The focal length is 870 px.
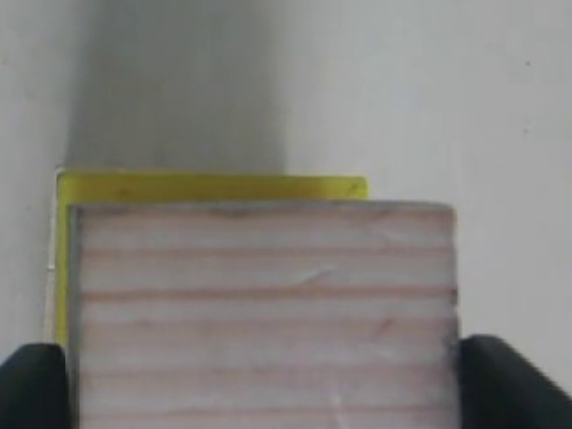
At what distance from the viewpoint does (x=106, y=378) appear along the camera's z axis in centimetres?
10.6

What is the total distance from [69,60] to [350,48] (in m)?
0.102

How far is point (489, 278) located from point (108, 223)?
0.242 m

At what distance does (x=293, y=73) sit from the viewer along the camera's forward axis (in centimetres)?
31.6

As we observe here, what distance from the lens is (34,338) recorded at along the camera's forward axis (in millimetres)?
289

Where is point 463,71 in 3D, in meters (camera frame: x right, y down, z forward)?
(0.067, -0.054, 0.331)

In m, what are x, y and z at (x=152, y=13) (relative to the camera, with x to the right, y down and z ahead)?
(-0.048, -0.072, 0.306)

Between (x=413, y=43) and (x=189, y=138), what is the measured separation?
0.093m

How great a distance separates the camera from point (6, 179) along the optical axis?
29.1cm

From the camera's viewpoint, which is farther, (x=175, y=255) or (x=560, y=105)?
(x=560, y=105)

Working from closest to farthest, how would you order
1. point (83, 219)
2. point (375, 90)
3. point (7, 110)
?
point (83, 219)
point (7, 110)
point (375, 90)

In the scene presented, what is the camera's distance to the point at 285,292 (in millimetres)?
112

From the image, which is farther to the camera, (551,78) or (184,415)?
(551,78)

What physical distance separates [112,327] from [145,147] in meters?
0.201

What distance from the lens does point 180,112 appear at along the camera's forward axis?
0.305 metres

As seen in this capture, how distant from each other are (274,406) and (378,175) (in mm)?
216

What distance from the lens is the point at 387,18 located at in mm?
326

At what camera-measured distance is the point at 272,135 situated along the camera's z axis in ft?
1.025

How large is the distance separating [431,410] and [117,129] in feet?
0.682

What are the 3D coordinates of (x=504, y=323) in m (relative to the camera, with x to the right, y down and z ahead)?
(0.080, 0.040, 0.327)

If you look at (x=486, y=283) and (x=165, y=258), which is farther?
(x=486, y=283)

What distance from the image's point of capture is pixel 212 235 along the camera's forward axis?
0.361ft

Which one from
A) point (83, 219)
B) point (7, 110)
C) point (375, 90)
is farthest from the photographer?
point (375, 90)
